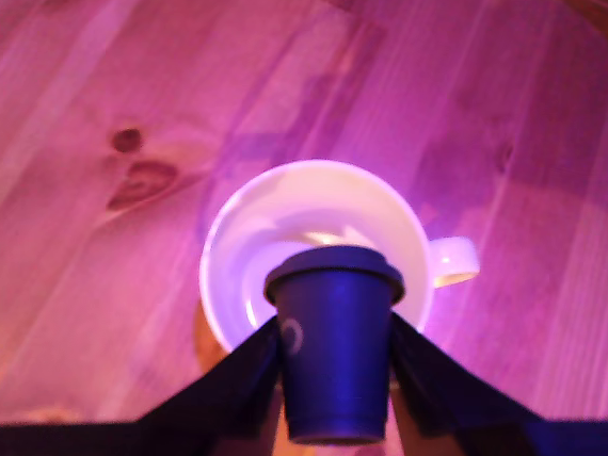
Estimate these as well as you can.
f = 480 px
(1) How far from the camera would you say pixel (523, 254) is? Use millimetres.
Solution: Maybe 262 mm.
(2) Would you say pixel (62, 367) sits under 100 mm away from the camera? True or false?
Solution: false
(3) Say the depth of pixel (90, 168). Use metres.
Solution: Roughly 0.255 m from the viewpoint.
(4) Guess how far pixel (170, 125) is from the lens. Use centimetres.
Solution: That's 26.5 cm.
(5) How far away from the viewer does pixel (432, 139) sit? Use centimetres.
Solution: Approximately 27.7 cm.
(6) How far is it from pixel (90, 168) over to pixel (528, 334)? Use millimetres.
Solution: My estimate is 242 mm.
